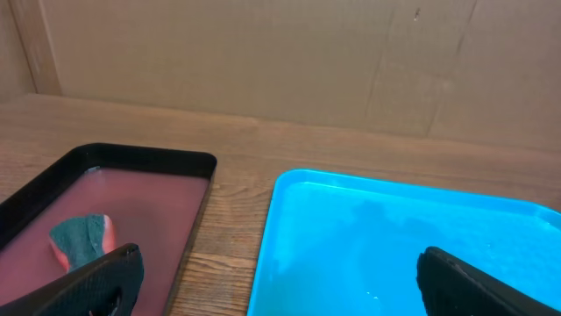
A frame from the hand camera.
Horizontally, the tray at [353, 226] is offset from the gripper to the right.
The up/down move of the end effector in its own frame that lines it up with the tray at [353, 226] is 0.157 m down.
